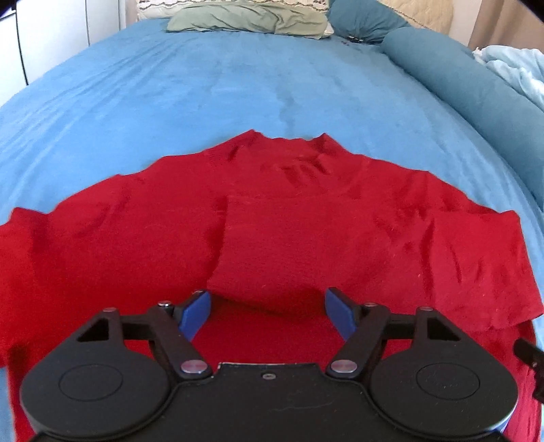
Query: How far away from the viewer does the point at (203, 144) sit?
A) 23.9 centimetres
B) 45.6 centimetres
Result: A) 23.9 centimetres
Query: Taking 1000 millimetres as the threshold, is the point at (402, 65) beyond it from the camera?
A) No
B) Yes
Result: A) No
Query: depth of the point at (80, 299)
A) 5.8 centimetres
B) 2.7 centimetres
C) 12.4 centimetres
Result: C) 12.4 centimetres
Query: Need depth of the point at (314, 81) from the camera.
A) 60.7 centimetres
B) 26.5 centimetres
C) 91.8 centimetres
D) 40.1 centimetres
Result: D) 40.1 centimetres
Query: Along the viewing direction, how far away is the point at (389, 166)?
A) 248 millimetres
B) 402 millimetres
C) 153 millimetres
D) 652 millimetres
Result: A) 248 millimetres
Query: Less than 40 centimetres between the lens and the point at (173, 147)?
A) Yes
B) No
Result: A) Yes
